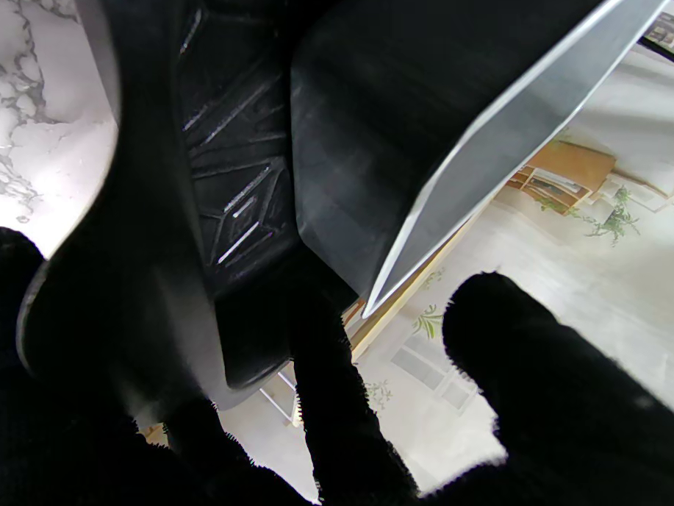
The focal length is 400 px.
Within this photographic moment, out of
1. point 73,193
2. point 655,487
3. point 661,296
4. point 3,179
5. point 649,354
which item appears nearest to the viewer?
point 655,487

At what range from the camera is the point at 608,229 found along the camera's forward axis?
1.032m

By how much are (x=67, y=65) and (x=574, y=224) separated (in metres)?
1.089

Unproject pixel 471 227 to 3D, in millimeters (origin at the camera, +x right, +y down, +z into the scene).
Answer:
(310, -59, 1008)

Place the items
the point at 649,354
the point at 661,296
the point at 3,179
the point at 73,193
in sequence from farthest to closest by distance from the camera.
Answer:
the point at 661,296 → the point at 649,354 → the point at 73,193 → the point at 3,179

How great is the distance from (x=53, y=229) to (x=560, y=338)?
268 millimetres

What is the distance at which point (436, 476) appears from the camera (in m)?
0.685

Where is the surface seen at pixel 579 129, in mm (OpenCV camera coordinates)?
(667, -346, 1237)

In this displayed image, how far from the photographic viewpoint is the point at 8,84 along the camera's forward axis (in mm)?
161

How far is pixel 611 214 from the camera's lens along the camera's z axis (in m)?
1.055

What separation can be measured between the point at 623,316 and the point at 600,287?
0.073 m

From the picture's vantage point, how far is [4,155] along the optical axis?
0.584 ft

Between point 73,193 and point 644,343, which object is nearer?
point 73,193

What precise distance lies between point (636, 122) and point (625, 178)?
217 mm

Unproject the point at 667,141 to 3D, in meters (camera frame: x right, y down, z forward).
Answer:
(0.839, -0.286, 1.167)

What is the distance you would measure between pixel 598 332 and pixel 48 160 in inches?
38.19

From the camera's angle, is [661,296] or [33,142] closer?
[33,142]

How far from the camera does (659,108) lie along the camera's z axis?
1.230 m

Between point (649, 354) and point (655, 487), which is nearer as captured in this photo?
point (655, 487)

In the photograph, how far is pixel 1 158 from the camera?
6.97 inches

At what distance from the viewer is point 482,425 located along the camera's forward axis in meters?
0.733

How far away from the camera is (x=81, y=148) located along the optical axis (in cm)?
21.3

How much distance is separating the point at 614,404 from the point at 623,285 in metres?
1.051
